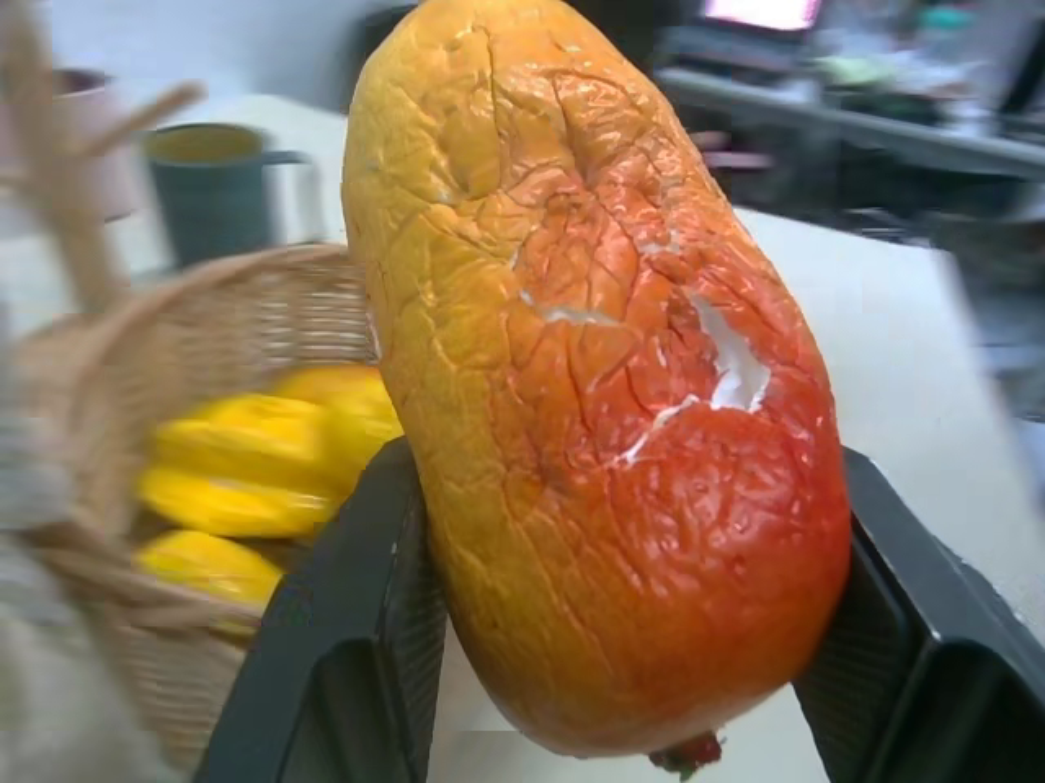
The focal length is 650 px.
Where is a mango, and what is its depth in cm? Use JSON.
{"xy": [588, 376], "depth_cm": 6.2}
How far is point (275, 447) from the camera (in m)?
0.239
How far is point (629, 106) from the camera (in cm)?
7.8
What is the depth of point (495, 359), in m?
0.066
